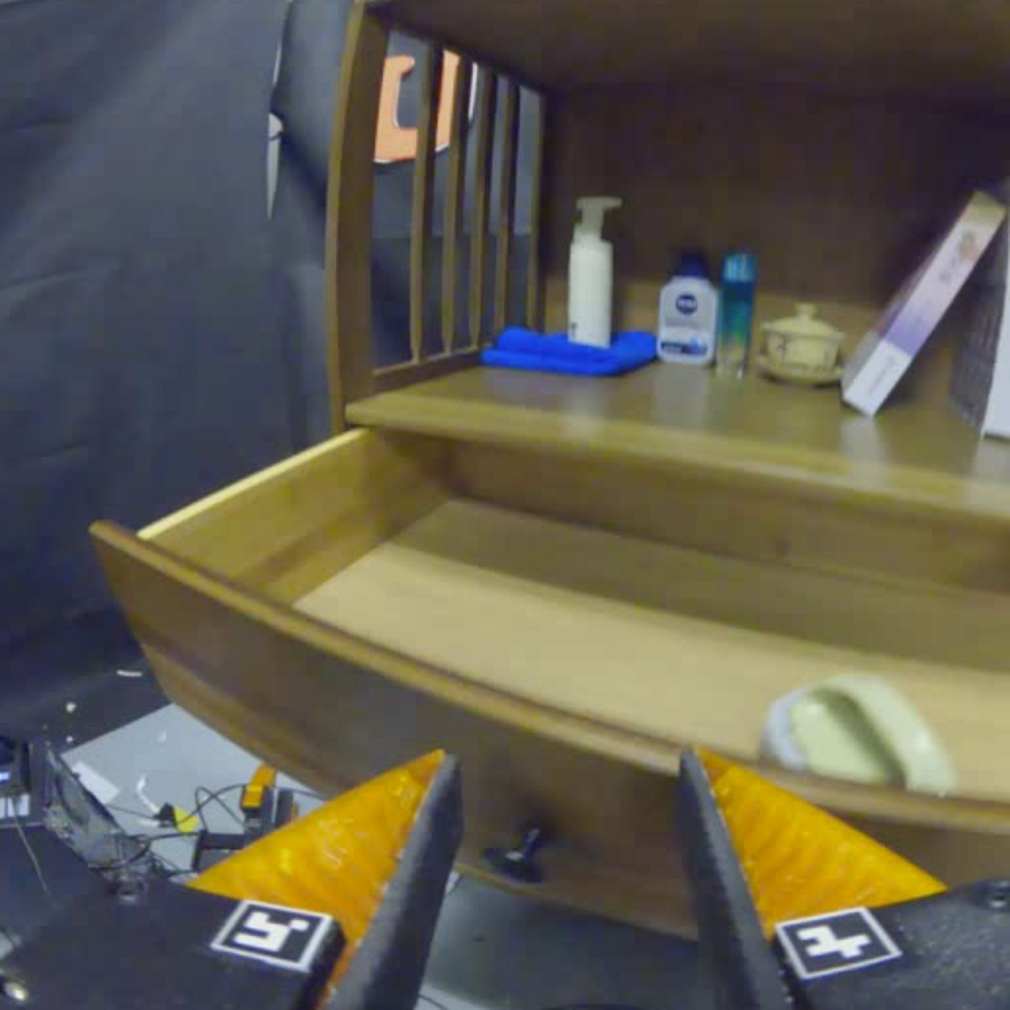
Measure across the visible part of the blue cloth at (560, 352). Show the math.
Actual size ≈ 16.9 cm
Edges: (485, 350), (655, 355)
Size in pixels = √((655 − 485)² + (355 − 350)²) = 170 px
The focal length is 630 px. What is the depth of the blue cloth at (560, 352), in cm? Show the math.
Depth = focal length × actual size / size in pixels = 630 × 16.9 / 170 = 62.6 cm
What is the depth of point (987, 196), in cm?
36.6
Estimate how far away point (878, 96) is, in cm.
44.0
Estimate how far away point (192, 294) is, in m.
0.903
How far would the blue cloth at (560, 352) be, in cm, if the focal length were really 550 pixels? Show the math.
Depth = focal length × actual size / size in pixels = 550 × 16.9 / 170 = 54.7 cm
